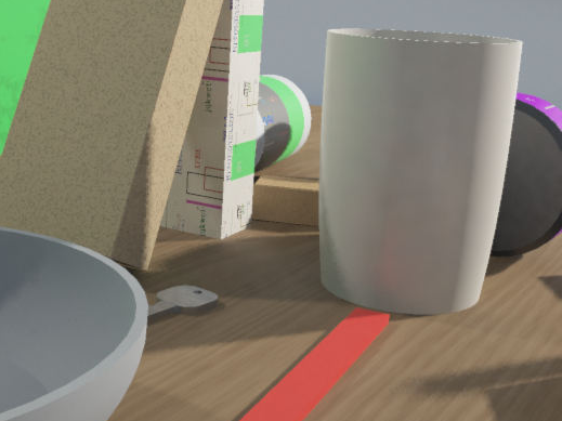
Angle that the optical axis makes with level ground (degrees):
14°
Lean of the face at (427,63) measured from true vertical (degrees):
0°
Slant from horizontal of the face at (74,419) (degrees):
78°
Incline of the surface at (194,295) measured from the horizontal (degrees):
2°
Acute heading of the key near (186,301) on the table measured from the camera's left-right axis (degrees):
53°
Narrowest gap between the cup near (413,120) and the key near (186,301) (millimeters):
55 millimetres
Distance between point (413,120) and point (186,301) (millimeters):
120 millimetres
